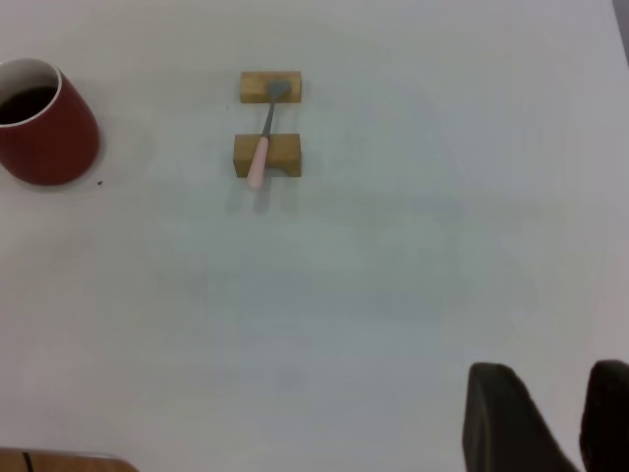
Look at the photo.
Measured in 3D, the distance from pixel (94, 163) to pixel (172, 413) is 25.1 cm.
Pixel (377, 77) appears at a camera distance of 61.5 cm.
The estimated depth of pixel (182, 283) from the camera is 51.1 cm.
